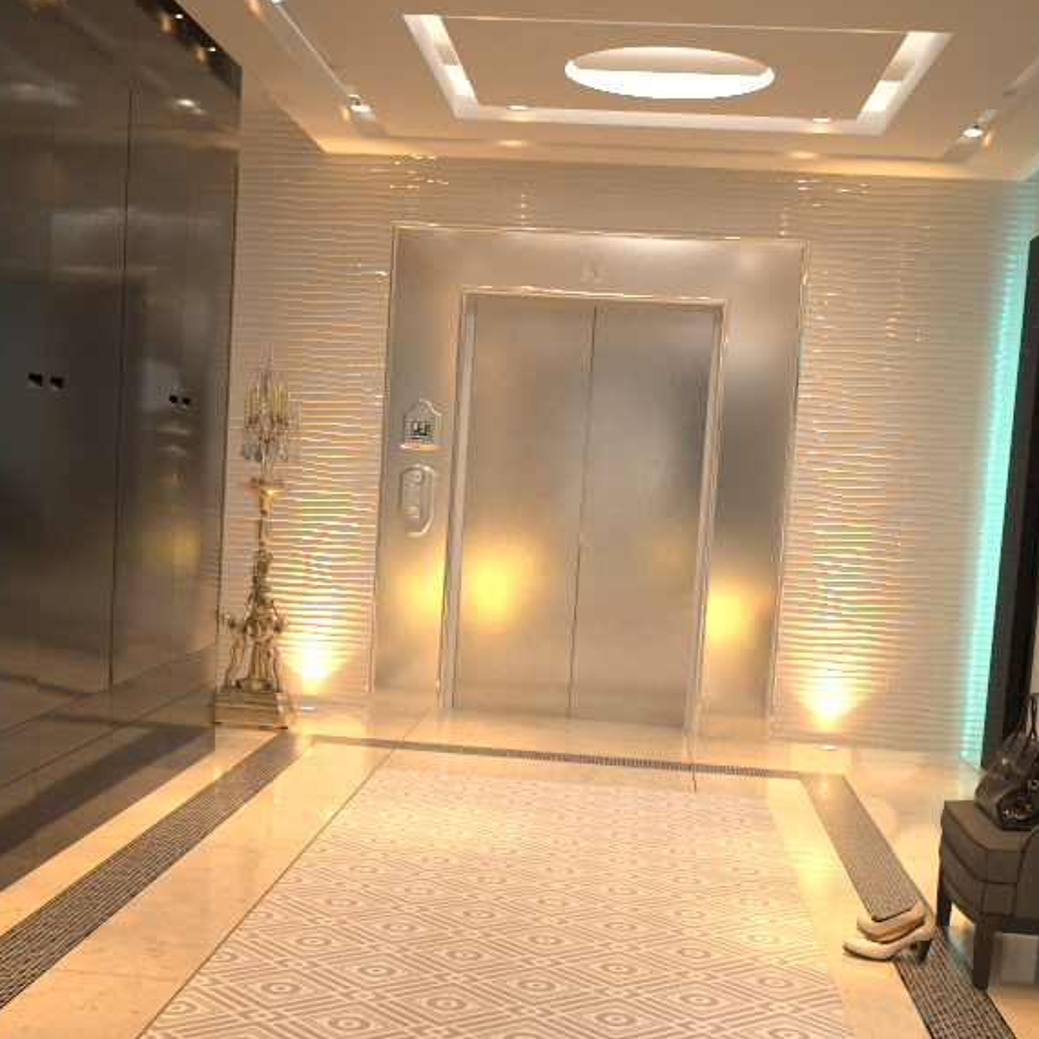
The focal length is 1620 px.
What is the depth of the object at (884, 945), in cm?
424.8
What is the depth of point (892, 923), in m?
4.390
